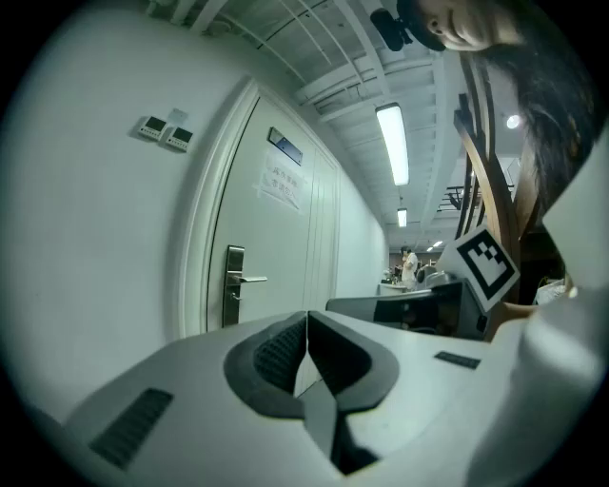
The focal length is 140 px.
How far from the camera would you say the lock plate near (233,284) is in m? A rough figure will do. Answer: 0.5 meters
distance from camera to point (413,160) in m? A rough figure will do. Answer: 1.6 meters
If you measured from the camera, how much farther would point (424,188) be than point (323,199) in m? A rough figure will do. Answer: 1.0 meters
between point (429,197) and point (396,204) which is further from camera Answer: point (396,204)
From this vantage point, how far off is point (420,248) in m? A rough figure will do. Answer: 3.8 meters
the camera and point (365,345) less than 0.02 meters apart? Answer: no
